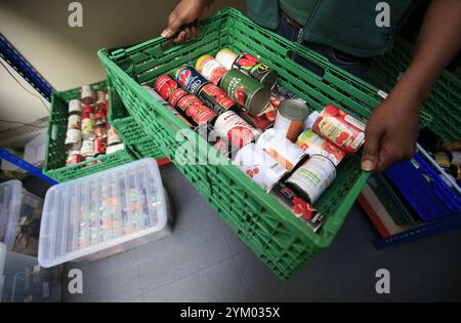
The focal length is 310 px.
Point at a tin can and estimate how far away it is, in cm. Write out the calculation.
Pixel: (338, 128)
Endpoints: (311, 114), (364, 142)
Apparent size = √((364 - 311)² + (142 - 114)²) = 60 px
Physical size ≈ 12.2 cm
Distance from the camera = focal length · physical size / apparent size = 310 · 12.2 / 60 = 63.0 cm
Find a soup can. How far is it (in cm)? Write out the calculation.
Pixel: (259, 166)
Endpoints: (239, 151), (280, 180)
Apparent size = √((280 - 239)² + (180 - 151)²) = 50 px
Physical size ≈ 9.9 cm
Distance from the camera = focal length · physical size / apparent size = 310 · 9.9 / 50 = 61.4 cm
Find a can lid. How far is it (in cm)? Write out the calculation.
Pixel: (294, 110)
Endpoints: (280, 106), (308, 113)
Apparent size = √((308 - 280)² + (113 - 106)²) = 29 px
Physical size ≈ 6.3 cm
Distance from the camera = focal length · physical size / apparent size = 310 · 6.3 / 29 = 67.3 cm
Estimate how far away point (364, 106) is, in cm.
68.2
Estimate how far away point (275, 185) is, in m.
0.595
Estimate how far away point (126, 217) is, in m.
0.922
